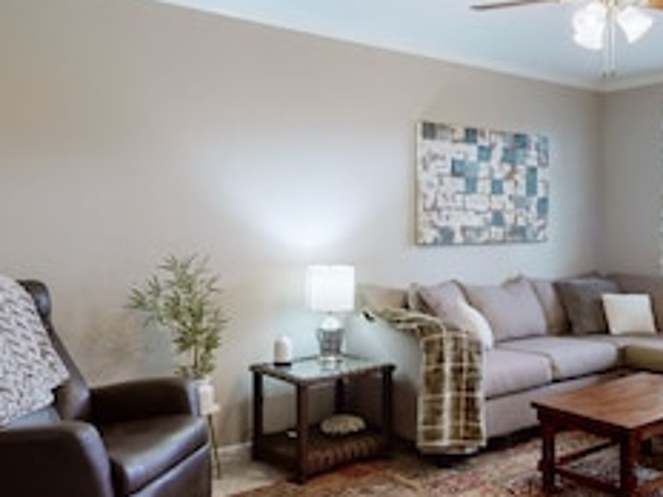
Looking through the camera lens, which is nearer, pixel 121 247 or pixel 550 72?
pixel 121 247

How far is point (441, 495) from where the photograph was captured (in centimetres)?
327

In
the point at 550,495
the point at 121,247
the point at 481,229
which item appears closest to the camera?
the point at 550,495

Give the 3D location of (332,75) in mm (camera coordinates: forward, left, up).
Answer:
(4300, -49, 1014)

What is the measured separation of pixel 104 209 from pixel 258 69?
3.55 ft

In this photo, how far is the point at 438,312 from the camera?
4.05m

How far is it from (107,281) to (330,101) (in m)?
1.54

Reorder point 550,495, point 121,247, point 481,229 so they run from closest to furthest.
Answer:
point 550,495 → point 121,247 → point 481,229

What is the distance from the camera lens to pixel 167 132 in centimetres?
384

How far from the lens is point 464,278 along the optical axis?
4.91 metres

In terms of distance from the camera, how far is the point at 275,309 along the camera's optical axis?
4.16 metres

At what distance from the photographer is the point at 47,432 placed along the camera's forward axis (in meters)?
2.61

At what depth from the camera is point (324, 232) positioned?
4.30 m

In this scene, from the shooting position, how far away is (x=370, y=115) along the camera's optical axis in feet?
14.5

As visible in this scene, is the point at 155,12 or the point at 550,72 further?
the point at 550,72

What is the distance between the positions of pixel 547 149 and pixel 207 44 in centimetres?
259

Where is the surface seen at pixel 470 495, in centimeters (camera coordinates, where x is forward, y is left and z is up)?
(323, -65, -111)

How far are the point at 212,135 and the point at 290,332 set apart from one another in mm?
1150

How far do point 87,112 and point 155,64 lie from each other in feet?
1.33

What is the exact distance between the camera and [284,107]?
4.15m

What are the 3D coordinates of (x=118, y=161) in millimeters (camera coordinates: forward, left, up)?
(3735, 949, 421)

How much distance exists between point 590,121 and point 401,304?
253 centimetres

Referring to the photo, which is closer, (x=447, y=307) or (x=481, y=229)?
(x=447, y=307)
